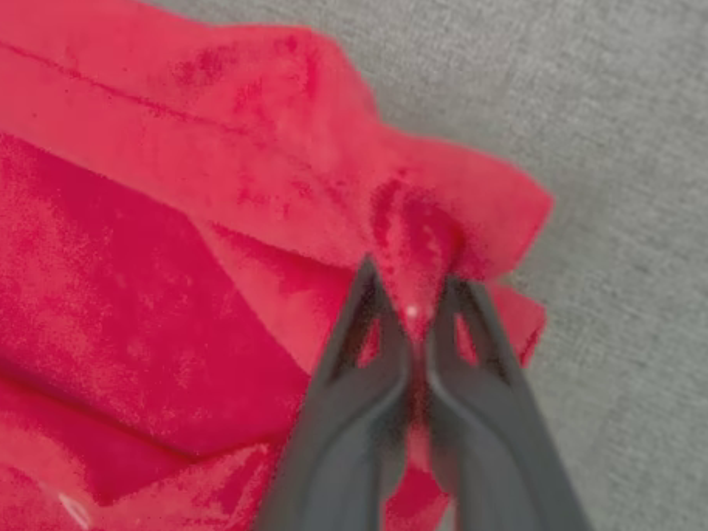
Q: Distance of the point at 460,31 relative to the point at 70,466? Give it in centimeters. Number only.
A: 13.2
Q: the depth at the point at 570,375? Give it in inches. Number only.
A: 6.7
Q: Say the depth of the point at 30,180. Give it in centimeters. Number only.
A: 17.7
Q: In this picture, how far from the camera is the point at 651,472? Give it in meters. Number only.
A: 0.168
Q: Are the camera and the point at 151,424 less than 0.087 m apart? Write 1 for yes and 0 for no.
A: 0
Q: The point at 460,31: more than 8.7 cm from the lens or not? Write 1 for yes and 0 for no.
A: 1
